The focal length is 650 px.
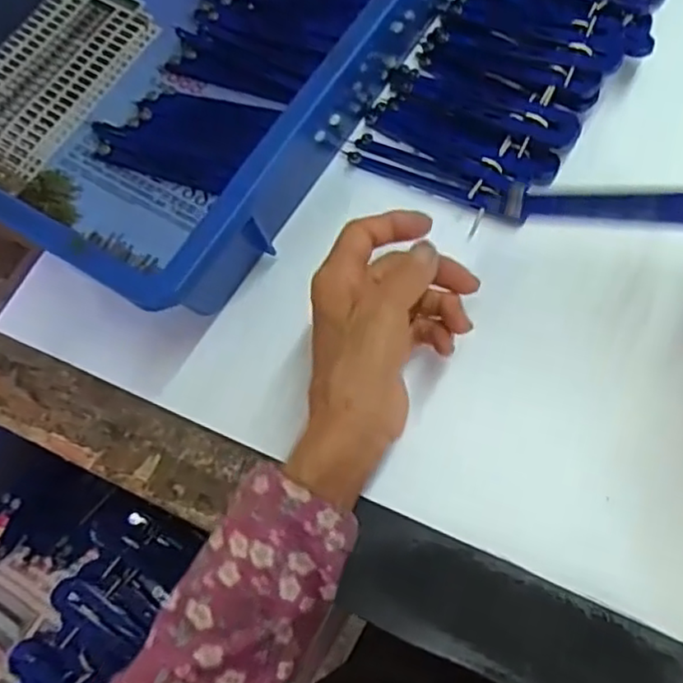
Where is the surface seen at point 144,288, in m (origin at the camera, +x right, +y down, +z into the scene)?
(-0.089, -0.026, 0.329)

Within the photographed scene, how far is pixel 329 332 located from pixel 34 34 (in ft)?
1.167

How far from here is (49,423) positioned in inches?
15.97

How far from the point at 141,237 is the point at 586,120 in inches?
11.50

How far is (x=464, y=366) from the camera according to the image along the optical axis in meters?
0.359

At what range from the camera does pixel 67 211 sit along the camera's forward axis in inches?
17.51

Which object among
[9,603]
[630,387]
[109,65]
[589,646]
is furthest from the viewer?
[9,603]

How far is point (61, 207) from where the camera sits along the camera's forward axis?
447mm

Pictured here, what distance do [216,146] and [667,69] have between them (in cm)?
30.4

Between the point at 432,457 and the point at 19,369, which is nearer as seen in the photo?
the point at 432,457

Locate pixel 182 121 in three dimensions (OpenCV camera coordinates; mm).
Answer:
(-97, -143, 440)

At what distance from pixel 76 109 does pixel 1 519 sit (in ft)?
1.075

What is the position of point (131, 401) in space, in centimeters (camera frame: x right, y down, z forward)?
(-11.4, 3.3, 39.4)

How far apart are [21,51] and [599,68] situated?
0.390 m

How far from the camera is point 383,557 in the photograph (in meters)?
0.323

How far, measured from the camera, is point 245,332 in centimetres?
39.5

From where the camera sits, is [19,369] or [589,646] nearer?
[589,646]

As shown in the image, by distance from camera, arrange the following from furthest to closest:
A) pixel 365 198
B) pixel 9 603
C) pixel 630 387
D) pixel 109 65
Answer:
pixel 9 603 → pixel 109 65 → pixel 365 198 → pixel 630 387

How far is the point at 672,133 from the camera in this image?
0.395 m

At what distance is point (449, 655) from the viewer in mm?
310

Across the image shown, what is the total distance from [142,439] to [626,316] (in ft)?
0.931

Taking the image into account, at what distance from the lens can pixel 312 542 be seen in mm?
279

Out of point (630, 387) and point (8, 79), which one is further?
point (8, 79)
